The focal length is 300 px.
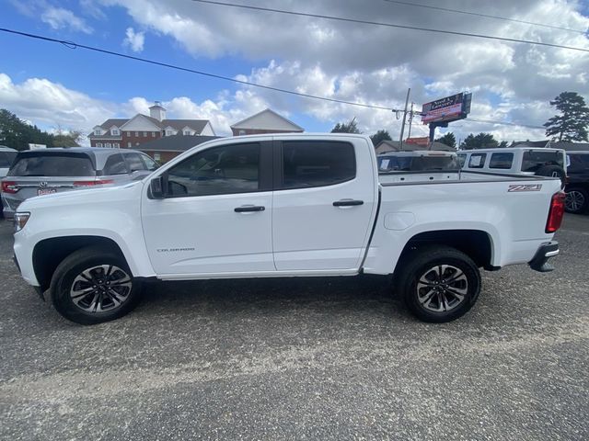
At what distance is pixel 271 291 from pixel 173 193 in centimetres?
176

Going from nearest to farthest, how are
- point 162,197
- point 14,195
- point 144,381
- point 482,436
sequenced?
1. point 482,436
2. point 144,381
3. point 162,197
4. point 14,195

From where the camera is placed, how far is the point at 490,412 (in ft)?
6.86

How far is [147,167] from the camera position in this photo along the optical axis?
746 centimetres

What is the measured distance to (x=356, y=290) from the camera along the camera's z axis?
3.92 metres

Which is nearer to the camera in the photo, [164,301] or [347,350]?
[347,350]

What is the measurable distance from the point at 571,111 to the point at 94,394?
8799 centimetres

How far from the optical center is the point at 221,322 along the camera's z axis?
10.4 feet

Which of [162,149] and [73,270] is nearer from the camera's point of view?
[73,270]

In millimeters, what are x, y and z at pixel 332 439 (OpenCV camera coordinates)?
(243, 1398, 1896)

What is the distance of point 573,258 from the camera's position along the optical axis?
527 cm

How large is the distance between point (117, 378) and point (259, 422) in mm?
1267

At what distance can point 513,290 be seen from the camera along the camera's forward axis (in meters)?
3.99

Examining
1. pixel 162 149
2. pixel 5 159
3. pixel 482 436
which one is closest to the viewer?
pixel 482 436

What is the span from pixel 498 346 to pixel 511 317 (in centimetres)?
73

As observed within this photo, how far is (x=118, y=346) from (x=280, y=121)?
4957 cm

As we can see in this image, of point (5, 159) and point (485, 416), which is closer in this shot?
point (485, 416)

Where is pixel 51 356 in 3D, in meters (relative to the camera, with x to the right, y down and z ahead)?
(-2.17, 1.22, 2.67)

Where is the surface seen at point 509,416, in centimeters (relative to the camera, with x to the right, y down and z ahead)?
(149, 136, 206)

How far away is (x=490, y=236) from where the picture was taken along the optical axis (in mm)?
2992

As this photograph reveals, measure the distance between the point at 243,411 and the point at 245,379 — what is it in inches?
11.8

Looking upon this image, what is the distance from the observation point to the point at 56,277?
9.55 feet

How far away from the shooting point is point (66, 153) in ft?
17.7
